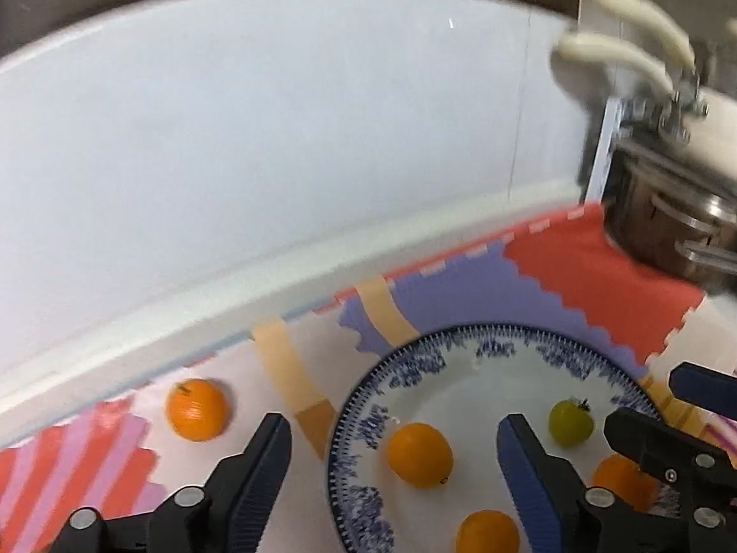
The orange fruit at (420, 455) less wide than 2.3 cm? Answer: No
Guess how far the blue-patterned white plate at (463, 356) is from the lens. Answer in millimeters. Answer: 269 mm
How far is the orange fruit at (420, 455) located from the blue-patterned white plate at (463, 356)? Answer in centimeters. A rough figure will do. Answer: 9 cm
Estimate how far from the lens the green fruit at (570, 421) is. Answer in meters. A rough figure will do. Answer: 0.21 m
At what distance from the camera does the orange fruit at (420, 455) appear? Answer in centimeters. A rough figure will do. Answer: 19 cm
